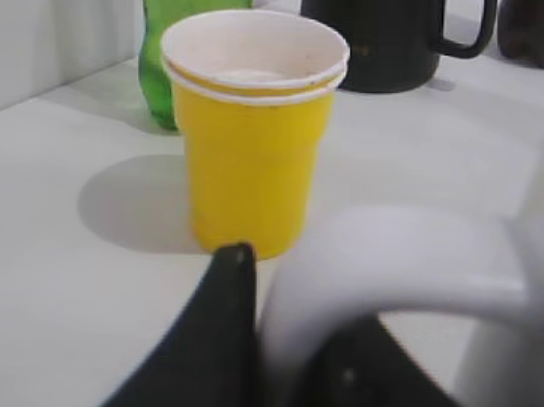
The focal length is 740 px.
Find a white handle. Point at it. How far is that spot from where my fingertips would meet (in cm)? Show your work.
Where the fingertips would meet: at (271, 295), depth ≈ 12.0 cm
White handle: at (371, 262), depth ≈ 7.9 cm
Forward = object depth − fingertip depth = 7.9 − 12.0 = -4.1 cm
Right of the fingertips ≈ 1.0 cm
Down from the fingertips ≈ -1.4 cm
Distance = √(forward² + right² + down²) = √((-4.1)² + 1.0² + (-1.4)²) = 4.4 cm
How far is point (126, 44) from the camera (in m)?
0.455
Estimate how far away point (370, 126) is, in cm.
40.1
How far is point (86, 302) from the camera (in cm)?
27.0
